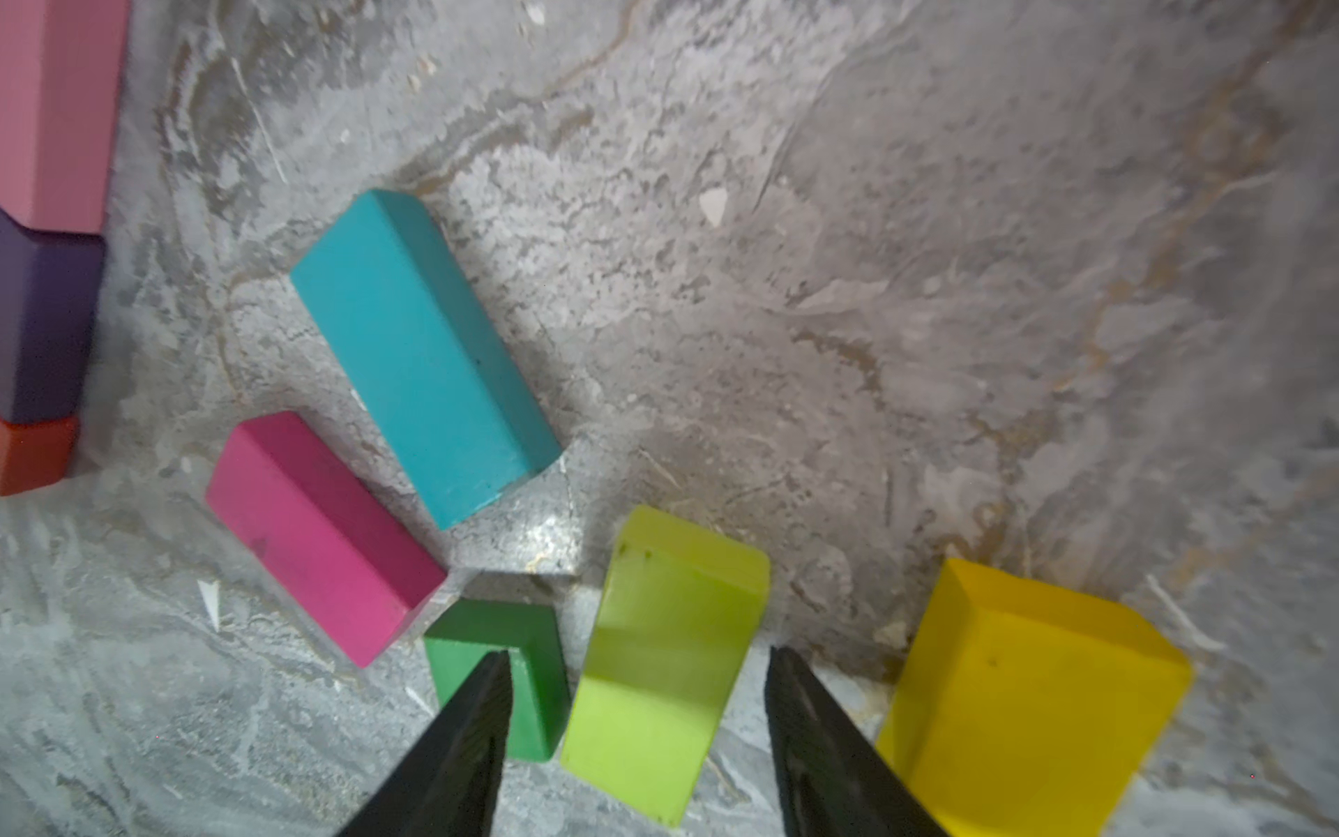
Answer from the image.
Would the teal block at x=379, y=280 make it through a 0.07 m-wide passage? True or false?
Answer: true
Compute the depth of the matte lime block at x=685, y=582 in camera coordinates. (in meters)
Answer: 0.09
